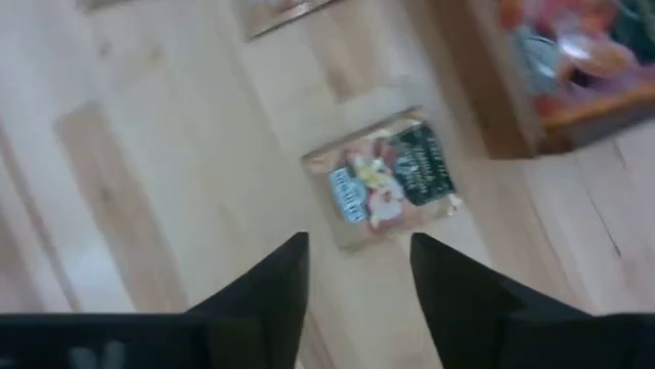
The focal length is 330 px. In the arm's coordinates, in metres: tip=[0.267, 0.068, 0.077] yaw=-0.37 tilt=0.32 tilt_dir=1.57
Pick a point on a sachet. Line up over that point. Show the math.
Sachet: at (389, 179)
Going straight down, the gripper lands at: (364, 210)
Gap right in the image ~ 0.014 m
Gap up in the image ~ 0.018 m
Image right, in the arm's axes = (cos(yaw), sin(yaw)) = (cos(-0.37), sin(-0.37)) = (0.932, -0.362)
Image up, in the arm's axes = (-sin(yaw), cos(yaw)) = (0.362, 0.932)
Move = gap right * image right + gap up * image up = 0.014 * (0.932, -0.362) + 0.018 * (0.362, 0.932) = (0.020, 0.012) m
New position = tip + move = (0.267, 0.068) + (0.020, 0.012) = (0.287, 0.080) m
Distance to move = sqrt(0.020**2 + 0.012**2) = 0.023 m
Lined up before the move (within 0.02 m)? 0.023 >= 0.02, so no
